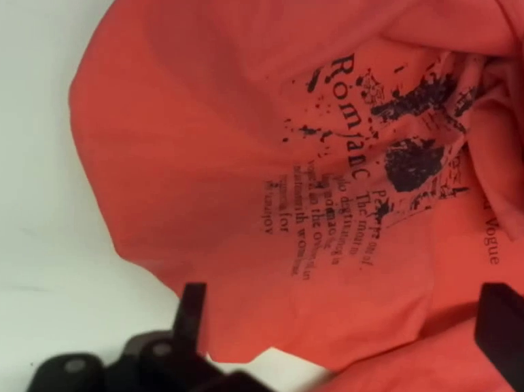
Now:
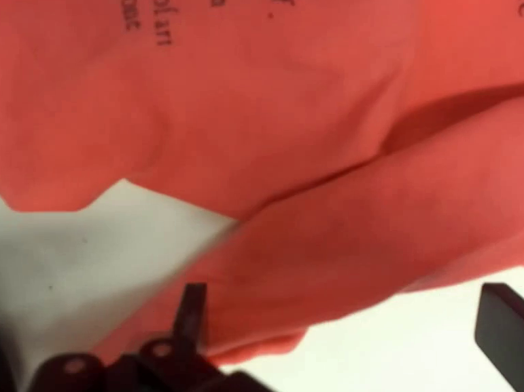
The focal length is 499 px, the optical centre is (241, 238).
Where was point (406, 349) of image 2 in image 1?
out of view
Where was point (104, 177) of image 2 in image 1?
[263, 344]
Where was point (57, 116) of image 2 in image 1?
[249, 314]
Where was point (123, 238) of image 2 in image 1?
[261, 379]
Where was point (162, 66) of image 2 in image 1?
[302, 289]
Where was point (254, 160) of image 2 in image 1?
[345, 337]
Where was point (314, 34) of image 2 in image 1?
[381, 277]
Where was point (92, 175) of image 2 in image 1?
[258, 343]
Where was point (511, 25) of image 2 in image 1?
[487, 268]
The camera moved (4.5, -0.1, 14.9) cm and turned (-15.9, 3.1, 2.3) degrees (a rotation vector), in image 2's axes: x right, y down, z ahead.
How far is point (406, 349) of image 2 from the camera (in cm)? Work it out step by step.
In image 1: out of view, so can't triangulate
Estimated depth ≈ 23.2 cm
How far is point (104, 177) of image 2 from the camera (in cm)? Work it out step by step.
In image 1: (263, 344)
Lens distortion: small
With the camera's turn undone = (263, 344) rotated by (15.9, -3.1, -2.3) degrees = (237, 203)
Disparity in x = 237 − 104 = 133 px
Pixels from centre = 237 − 241 = -4 px
Depth = (focal length × move right − pixels from centre × move ahead) / disparity = (499 × 4.5 − (-4) × 14.9) / 133 = (2245.5 − (-59.6)) / 133 = 2305.1 / 133 = 17.3 cm
